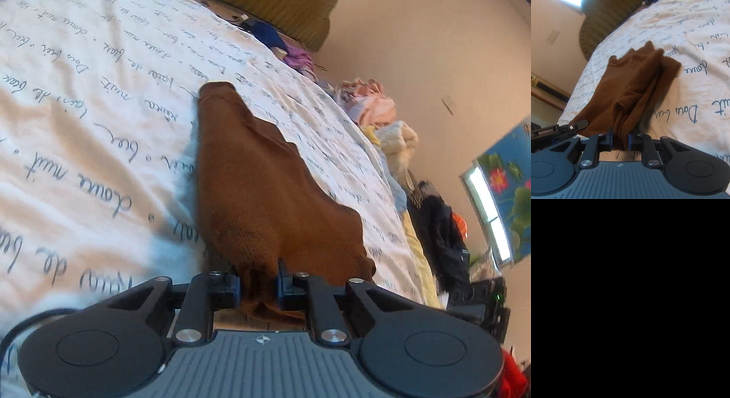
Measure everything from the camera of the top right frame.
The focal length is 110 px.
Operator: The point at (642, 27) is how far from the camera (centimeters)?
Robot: 37.5 cm
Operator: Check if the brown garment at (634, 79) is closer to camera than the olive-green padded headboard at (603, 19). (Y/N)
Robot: Y
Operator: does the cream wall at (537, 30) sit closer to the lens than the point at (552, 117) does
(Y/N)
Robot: Y
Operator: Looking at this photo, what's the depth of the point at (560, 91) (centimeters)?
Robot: 100.6 cm
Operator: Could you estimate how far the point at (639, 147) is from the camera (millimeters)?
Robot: 87 mm
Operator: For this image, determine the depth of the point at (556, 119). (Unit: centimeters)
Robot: 115.0 cm
